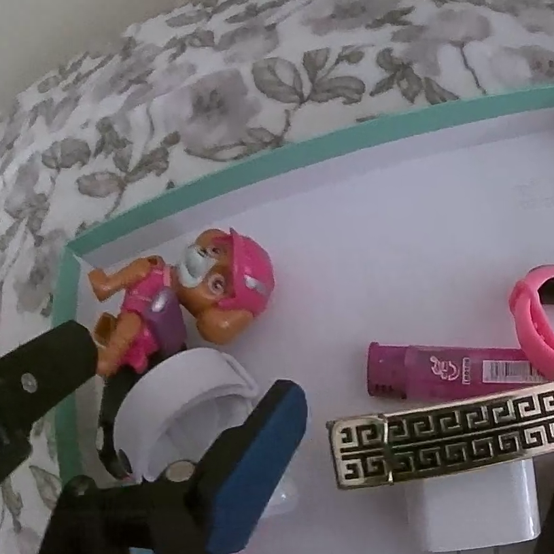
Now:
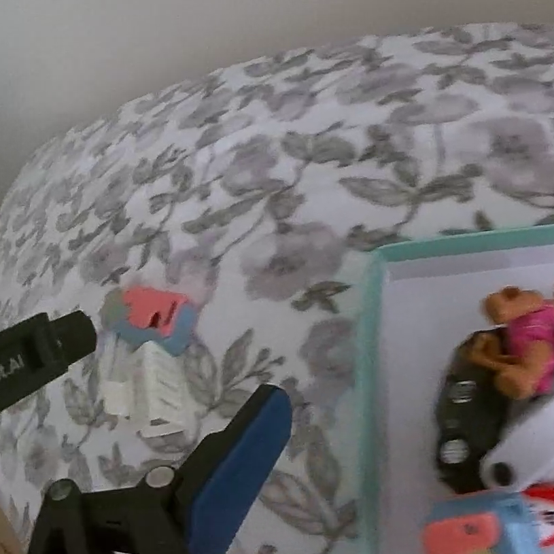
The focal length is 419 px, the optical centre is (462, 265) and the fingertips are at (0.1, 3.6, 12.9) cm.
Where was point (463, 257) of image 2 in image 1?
[136, 234]
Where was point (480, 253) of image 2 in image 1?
[149, 225]
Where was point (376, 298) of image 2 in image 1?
[70, 293]
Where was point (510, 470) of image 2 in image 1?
[127, 459]
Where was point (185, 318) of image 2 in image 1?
out of view
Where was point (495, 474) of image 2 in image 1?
[124, 463]
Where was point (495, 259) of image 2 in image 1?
[165, 228]
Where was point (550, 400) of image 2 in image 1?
[138, 380]
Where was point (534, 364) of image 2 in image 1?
[115, 341]
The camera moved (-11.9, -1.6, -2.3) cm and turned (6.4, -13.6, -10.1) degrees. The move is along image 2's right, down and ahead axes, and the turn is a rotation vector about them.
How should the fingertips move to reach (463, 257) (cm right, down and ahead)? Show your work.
Same point in image 1: (136, 234)
Lens distortion: too large to triangulate
Depth ≈ 22.2 cm
Right of the camera = (x - centre x) * depth / focal length = (463 - 462) * 22.2 / 419 = 0.1 cm
Down from the camera = (y - centre y) * depth / focal length = (257 - 265) * 22.2 / 419 = -0.4 cm
From the fingertips = (right, down, depth) - fingertips = (0.1, -0.4, 22.2) - (0.1, 3.6, 12.9) = (0.0, -4.0, 9.3) cm
Between the fingers? no
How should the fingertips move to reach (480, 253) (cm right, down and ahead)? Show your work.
Same point in image 1: (149, 225)
Lens distortion: too large to triangulate
Depth ≈ 22.0 cm
Right of the camera = (x - centre x) * depth / focal length = (480 - 462) * 22.0 / 419 = 0.9 cm
Down from the camera = (y - centre y) * depth / focal length = (253 - 265) * 22.0 / 419 = -0.6 cm
From the fingertips = (right, down, depth) - fingertips = (0.9, -0.6, 22.0) - (0.1, 3.6, 12.9) = (0.8, -4.2, 9.1) cm
Between the fingers? no
